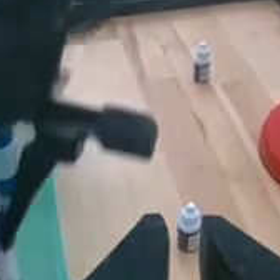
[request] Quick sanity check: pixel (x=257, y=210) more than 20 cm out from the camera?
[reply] Yes.
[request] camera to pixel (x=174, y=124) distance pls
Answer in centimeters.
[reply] 58.6 cm.
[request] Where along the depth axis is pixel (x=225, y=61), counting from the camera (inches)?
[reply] 26.9 in.
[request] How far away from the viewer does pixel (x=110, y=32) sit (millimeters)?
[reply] 742 mm.
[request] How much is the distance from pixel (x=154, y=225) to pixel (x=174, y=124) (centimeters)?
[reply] 48.8 cm.
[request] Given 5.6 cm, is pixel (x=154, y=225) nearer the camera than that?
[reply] No.
